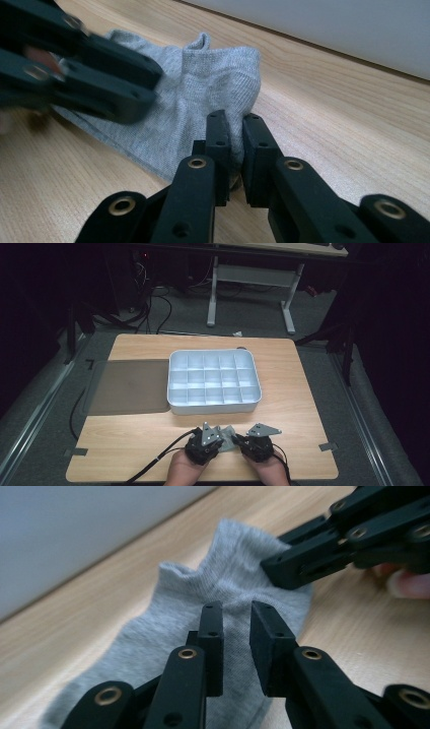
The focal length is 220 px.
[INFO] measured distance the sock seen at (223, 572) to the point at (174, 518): 9.9 centimeters
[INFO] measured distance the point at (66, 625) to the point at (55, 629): 0.5 centimeters
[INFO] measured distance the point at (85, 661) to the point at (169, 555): 8.6 centimeters
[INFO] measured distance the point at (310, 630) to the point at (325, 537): 5.4 centimeters
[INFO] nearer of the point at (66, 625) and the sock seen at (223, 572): the sock seen at (223, 572)
